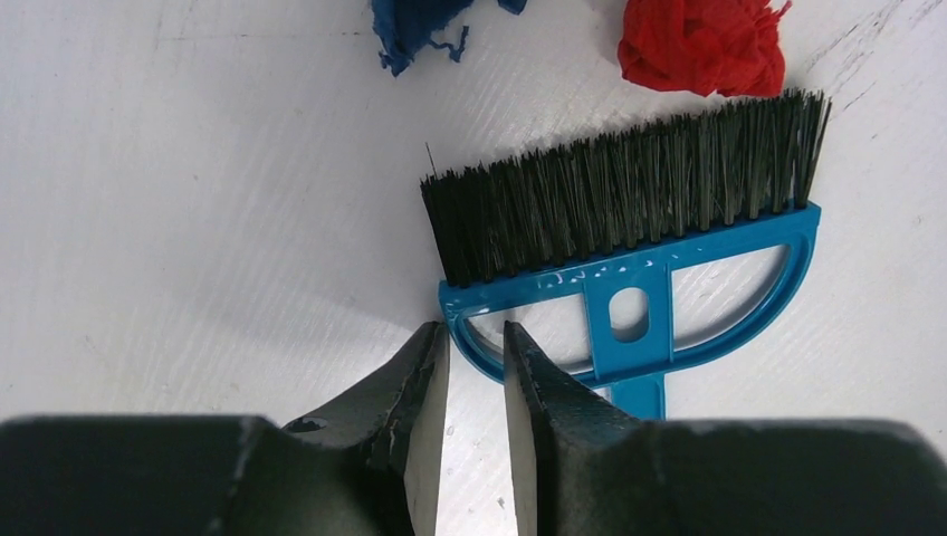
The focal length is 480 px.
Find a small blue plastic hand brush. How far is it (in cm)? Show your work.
Location: (580, 218)
Endpoints: (445, 321), (815, 231)
Size in pixels = sqrt((815 - 445)^2 + (321 - 231)^2) = 381 px
Physical size: about 11.0 cm
Depth = focal length * physical size / size in pixels = 480 * 11.0 / 381 = 13.9 cm
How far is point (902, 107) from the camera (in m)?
0.129
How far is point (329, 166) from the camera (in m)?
0.122
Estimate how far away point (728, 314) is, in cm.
16.1
